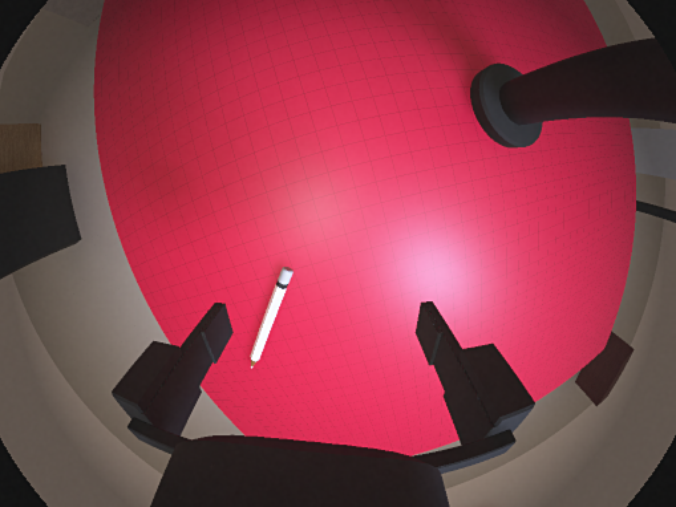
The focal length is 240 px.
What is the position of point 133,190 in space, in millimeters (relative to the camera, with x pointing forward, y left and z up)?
(190, 226, 70)

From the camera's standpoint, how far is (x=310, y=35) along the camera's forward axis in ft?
0.502

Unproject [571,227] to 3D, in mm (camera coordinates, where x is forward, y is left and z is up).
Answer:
(212, -317, 35)

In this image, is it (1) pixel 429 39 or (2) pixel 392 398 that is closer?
(1) pixel 429 39

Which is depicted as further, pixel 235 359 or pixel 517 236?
pixel 235 359

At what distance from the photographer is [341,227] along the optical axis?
0.688ft

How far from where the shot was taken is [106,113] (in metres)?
0.156

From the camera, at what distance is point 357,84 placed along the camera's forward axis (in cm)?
17.1

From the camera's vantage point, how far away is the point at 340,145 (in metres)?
0.188

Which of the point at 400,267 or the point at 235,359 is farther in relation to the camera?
the point at 235,359

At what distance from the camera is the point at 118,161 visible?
0.178 meters

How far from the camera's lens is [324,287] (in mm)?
227

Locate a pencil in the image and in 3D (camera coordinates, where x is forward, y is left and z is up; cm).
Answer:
(271,312), at (22.3, 6.5, -5.8)

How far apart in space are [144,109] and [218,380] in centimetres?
34.9

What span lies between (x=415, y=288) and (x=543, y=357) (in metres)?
0.327

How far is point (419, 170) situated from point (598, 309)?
49.4cm

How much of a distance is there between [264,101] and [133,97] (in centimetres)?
17.2

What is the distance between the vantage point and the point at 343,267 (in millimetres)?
221
